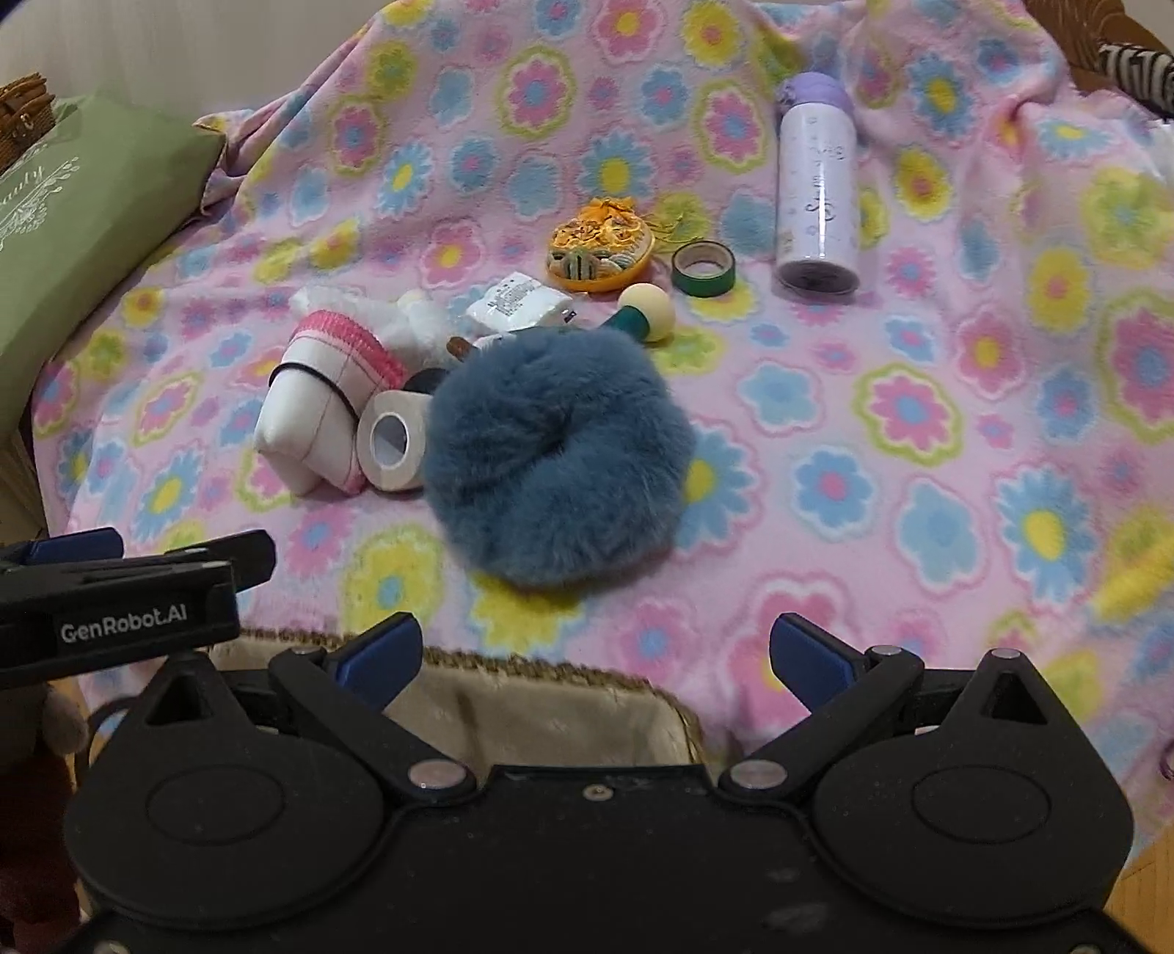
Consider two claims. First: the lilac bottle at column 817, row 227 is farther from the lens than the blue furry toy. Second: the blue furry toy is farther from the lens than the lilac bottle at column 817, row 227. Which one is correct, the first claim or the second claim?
the first claim
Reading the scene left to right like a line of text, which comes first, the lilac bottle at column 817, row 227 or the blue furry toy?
the blue furry toy
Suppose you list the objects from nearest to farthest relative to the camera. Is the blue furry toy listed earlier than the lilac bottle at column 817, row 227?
yes
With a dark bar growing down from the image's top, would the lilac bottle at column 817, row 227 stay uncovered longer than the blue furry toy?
no
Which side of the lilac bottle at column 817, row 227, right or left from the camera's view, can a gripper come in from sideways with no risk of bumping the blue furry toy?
right
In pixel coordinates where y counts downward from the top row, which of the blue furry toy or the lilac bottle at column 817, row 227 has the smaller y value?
the lilac bottle
